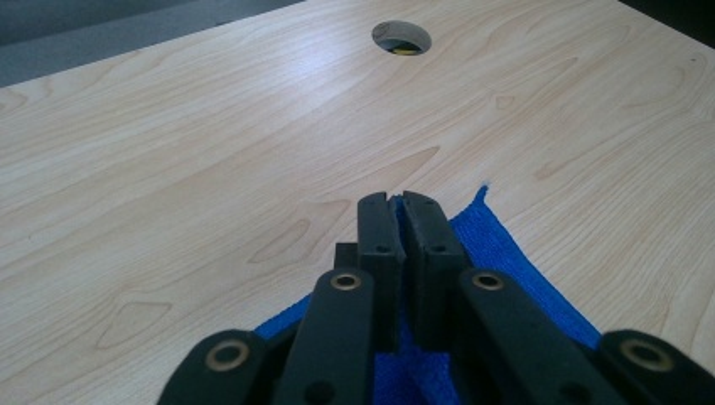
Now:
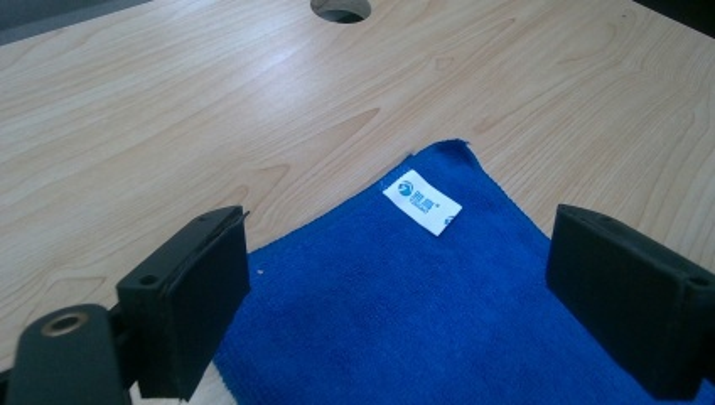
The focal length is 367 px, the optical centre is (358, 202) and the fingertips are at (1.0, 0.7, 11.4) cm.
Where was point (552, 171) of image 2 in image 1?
[617, 225]
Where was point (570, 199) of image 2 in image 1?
[637, 258]
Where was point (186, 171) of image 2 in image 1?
[250, 200]
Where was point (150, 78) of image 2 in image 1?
[219, 102]
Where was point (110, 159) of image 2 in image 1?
[179, 183]
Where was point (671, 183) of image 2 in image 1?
out of view
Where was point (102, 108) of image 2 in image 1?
[173, 131]
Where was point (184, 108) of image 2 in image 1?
[249, 135]
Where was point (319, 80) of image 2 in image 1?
[380, 113]
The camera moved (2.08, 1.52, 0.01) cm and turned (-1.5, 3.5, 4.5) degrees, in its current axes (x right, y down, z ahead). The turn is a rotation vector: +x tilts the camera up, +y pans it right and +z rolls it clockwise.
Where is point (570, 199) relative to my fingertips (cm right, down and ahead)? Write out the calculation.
In image 1: (637, 258)
Lens distortion: small
Corrected for the turn = (637, 258) rotated by (1.5, -3.5, -4.5) degrees = (605, 226)
Disparity in x = 605 - 570 = 35 px
Pixels from centre = 605 - 358 = 247 px
Depth = (focal length × move right - pixels from centre × move ahead) / disparity = (367 × 2.08 - 247 × 0.01) / 35 = (763.36 - 2.47) / 35 = 760.89 / 35 = 21.7 cm
Right of the camera ≈ 12.7 cm
Down from the camera ≈ -0.2 cm
From the fingertips = (right, down, depth) - fingertips = (12.7, -0.2, 21.7) - (1.0, 0.7, 11.4) = (11.7, -0.9, 10.3) cm
Between the fingers? no
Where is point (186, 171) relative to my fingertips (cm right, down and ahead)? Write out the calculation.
In image 1: (250, 200)
Lens distortion: small
Corrected for the turn = (250, 200) rotated by (1.5, -3.5, -4.5) degrees = (225, 200)
Disparity in x = 225 - 186 = 39 px
Pixels from centre = 225 - 358 = -133 px
Depth = (focal length × move right - pixels from centre × move ahead) / disparity = (367 × 2.08 - (-133) × 0.01) / 39 = (763.36 - (-1.33)) / 39 = 764.69 / 39 = 19.6 cm
Right of the camera = (x - centre x) × depth / focal length = (186 - 358) × 19.6 / 367 = -9.2 cm
Down from the camera = (y - centre y) × depth / focal length = (171 - 202) × 19.6 / 367 = -1.7 cm
From the fingertips = (right, down, depth) - fingertips = (-9.2, -1.7, 19.6) - (1.0, 0.7, 11.4) = (-10.2, -2.4, 8.2) cm
Between the fingers? no
